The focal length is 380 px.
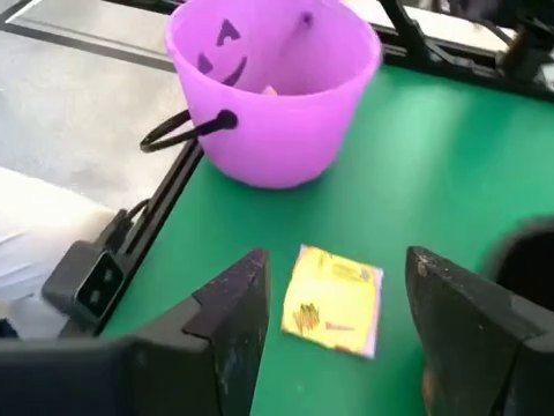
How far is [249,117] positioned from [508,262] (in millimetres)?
200

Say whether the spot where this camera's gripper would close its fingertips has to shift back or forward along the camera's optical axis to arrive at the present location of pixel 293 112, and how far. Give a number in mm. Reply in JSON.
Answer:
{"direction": "forward", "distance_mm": 170}

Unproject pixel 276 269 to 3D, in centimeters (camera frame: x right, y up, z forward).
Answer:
(0.0, -5.4, 33.1)

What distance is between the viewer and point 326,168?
39.9cm

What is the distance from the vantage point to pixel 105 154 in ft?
4.80

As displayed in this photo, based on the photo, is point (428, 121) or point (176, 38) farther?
point (428, 121)

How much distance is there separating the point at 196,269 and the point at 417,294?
0.26 meters

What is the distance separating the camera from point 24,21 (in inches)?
76.92

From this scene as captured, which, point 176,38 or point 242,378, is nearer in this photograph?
point 242,378

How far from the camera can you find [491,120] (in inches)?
18.00

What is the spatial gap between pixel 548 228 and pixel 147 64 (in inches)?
74.62

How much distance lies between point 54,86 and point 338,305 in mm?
1809

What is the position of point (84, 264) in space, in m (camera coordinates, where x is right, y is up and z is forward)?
(-0.134, -0.039, 0.272)

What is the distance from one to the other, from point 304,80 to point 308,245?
0.19 meters

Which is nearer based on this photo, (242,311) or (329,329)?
(242,311)

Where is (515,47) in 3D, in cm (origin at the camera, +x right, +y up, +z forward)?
(31.4, 21.0, 47.0)

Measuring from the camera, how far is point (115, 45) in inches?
73.82

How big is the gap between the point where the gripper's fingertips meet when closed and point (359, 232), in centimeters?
25.4

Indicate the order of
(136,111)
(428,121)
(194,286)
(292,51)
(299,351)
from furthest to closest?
(136,111)
(428,121)
(292,51)
(194,286)
(299,351)

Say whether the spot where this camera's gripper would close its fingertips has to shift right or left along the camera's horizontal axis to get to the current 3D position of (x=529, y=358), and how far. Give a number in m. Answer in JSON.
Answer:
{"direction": "right", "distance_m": 0.021}

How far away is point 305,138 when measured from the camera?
0.30 metres

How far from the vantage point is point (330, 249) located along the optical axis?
344 mm

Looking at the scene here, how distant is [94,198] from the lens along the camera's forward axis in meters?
1.35

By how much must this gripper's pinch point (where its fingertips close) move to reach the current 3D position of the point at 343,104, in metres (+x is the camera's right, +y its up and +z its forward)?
(0.032, 0.095, 0.171)

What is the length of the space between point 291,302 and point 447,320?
0.24m

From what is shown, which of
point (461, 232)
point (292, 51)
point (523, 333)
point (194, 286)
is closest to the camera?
point (523, 333)

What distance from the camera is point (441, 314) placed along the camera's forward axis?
0.272 ft
